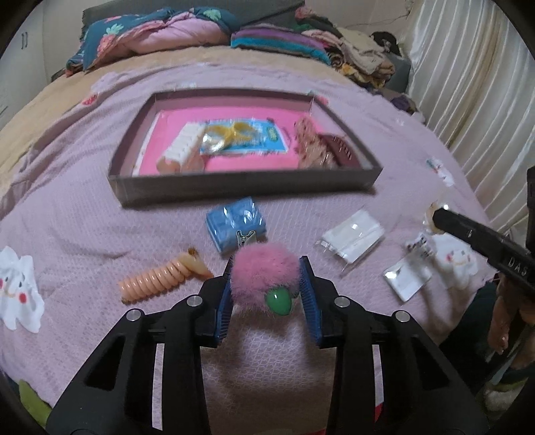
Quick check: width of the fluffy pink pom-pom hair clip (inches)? 1.3
